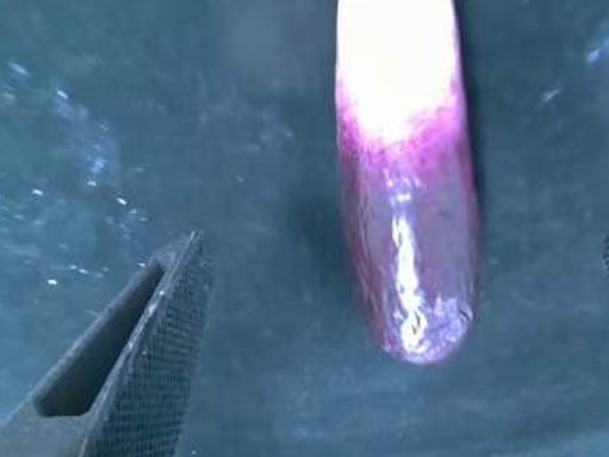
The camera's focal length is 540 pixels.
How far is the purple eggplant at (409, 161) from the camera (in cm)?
15.4
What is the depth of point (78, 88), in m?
0.162
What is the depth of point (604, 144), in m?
0.190
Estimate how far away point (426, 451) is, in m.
0.280
